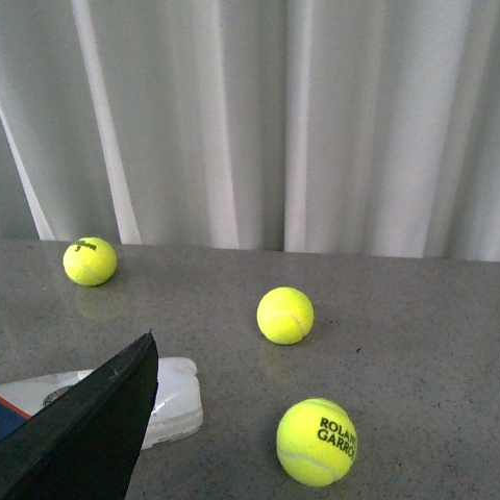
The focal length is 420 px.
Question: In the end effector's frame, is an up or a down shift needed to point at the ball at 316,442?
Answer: down

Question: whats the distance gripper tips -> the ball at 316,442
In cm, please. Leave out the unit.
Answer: 25.6

